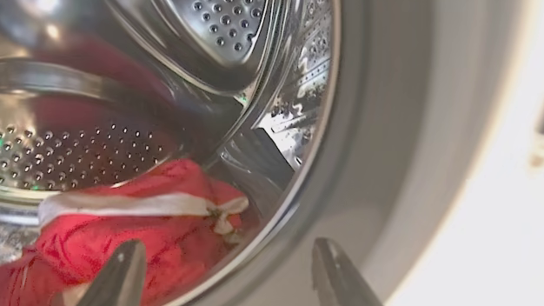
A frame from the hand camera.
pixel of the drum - x=34, y=144
